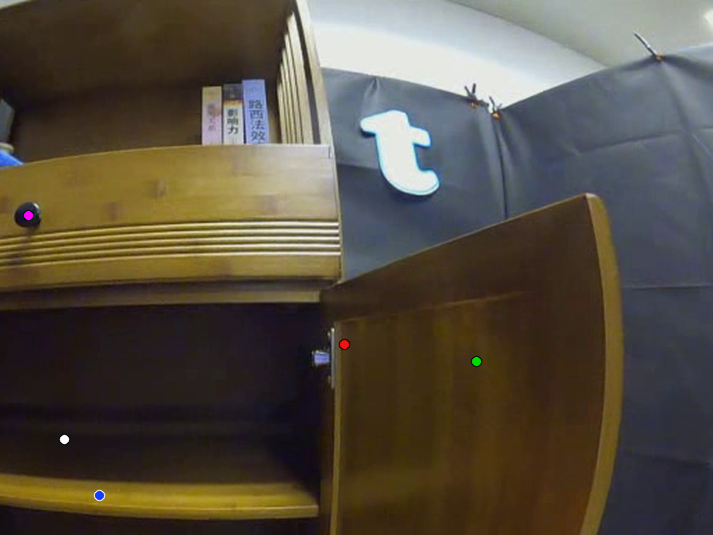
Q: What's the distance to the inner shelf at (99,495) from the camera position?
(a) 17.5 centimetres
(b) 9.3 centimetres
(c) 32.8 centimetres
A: (c)
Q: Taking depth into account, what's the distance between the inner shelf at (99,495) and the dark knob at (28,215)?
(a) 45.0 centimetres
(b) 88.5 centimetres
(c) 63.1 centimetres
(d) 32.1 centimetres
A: (d)
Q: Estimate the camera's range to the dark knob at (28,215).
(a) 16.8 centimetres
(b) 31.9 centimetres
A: (b)
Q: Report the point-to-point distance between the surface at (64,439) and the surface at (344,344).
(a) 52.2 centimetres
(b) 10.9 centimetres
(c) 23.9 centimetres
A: (a)
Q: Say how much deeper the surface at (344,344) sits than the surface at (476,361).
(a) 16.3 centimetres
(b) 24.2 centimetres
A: (a)
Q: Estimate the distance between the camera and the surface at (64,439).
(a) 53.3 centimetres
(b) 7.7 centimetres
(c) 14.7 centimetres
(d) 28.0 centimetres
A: (a)
